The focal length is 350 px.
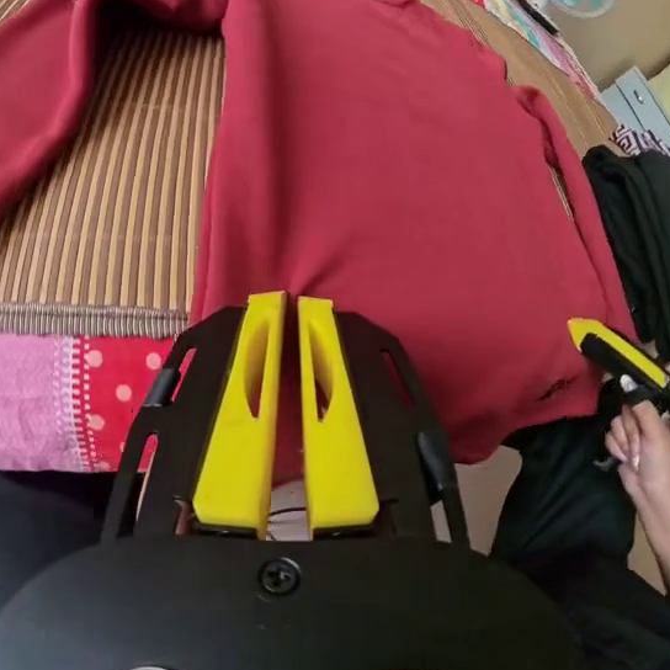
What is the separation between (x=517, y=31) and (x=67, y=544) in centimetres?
137.0

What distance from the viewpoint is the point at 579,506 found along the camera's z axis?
418 mm

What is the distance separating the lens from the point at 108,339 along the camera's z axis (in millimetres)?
154

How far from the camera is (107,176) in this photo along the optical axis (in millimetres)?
164

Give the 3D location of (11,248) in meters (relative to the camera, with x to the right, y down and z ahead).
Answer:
(-0.175, -0.044, 0.132)

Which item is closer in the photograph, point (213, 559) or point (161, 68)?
point (213, 559)

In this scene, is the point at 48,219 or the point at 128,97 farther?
the point at 128,97

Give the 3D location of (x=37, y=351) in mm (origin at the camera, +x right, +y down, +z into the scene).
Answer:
(-148, 12, 135)

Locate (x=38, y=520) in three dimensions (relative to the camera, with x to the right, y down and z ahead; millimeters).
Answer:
(-164, 112, 137)

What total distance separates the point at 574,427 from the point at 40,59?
2.598 feet

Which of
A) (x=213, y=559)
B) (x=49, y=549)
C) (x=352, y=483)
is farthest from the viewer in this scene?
(x=49, y=549)

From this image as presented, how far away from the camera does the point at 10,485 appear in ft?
0.44

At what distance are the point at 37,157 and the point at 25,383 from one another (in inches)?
5.06

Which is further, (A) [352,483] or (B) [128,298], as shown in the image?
(B) [128,298]

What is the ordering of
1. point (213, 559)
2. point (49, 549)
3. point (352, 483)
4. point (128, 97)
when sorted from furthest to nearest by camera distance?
point (128, 97), point (49, 549), point (352, 483), point (213, 559)

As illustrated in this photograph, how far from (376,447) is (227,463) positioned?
33mm

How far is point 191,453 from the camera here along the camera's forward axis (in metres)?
0.07

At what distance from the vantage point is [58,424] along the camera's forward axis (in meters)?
0.14

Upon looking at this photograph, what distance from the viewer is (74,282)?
0.484 feet

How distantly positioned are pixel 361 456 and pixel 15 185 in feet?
0.71

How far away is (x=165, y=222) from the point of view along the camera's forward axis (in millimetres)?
175

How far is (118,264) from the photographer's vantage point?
0.526 ft

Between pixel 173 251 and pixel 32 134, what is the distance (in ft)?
0.40
